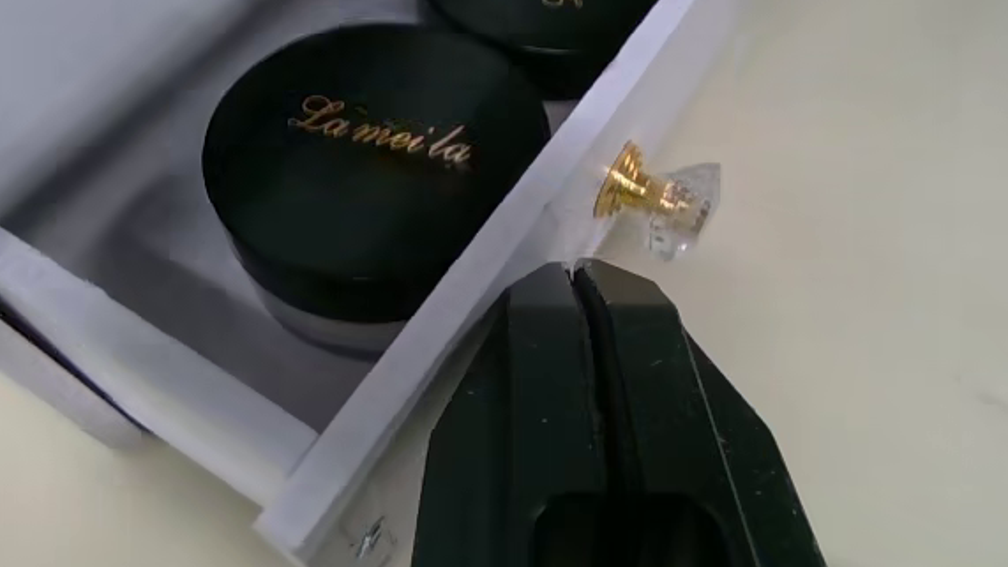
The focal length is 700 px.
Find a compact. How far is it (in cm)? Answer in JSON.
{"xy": [361, 152], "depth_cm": 10.1}
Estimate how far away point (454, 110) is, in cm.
10.7
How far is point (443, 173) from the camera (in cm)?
9.9
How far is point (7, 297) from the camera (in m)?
0.084
